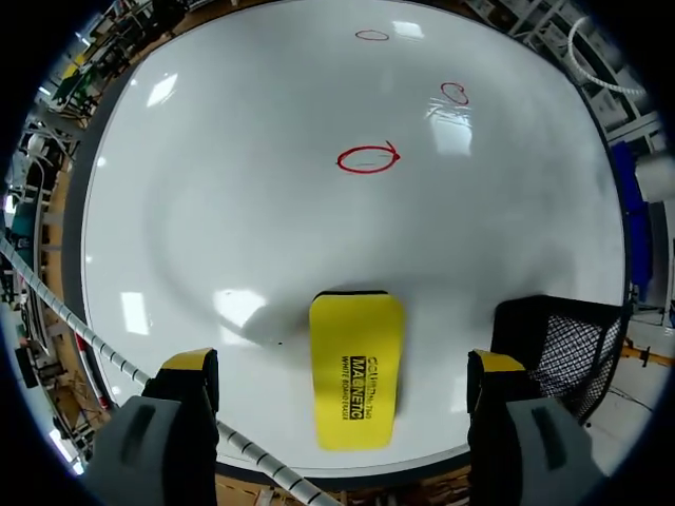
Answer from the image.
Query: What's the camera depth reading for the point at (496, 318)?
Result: Its depth is about 0.137 m.
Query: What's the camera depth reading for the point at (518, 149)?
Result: Its depth is about 0.143 m.
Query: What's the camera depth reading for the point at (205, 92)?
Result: Its depth is about 0.138 m.
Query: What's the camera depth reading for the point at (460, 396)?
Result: Its depth is about 0.137 m.
